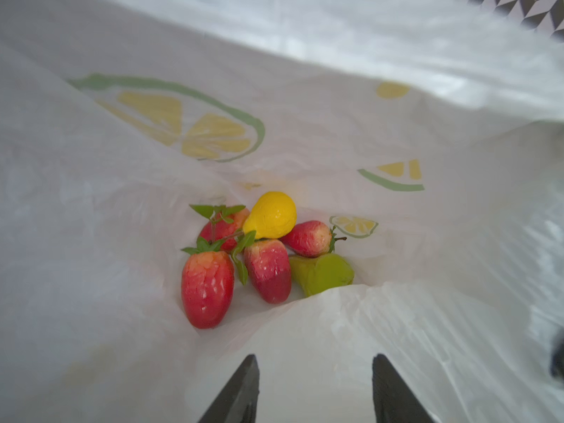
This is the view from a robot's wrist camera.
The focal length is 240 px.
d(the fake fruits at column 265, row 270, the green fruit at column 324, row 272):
7.0 cm
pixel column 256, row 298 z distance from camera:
28.1 cm
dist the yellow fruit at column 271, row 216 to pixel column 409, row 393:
22.9 cm
